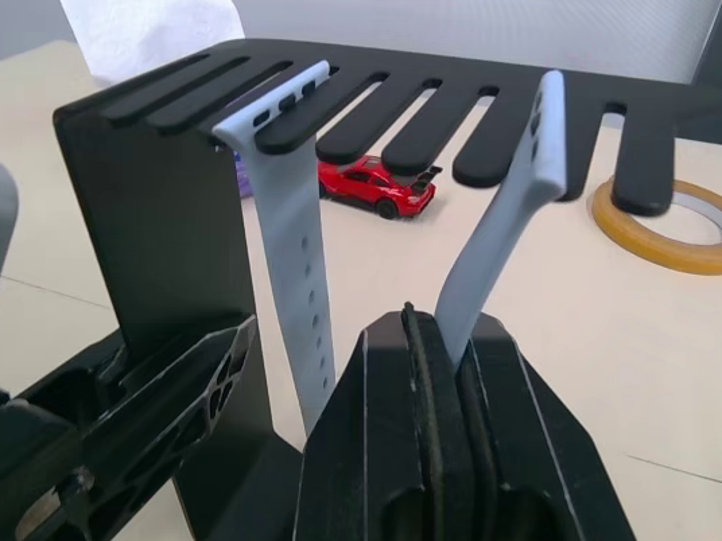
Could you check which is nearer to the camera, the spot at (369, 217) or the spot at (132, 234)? The spot at (132, 234).
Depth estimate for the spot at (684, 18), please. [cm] About 58.3 cm.
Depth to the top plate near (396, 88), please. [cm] About 8.9 cm.
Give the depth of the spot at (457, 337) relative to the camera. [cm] About 7.2 cm.
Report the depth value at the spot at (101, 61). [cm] About 34.3 cm.
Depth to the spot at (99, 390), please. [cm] About 10.1 cm.
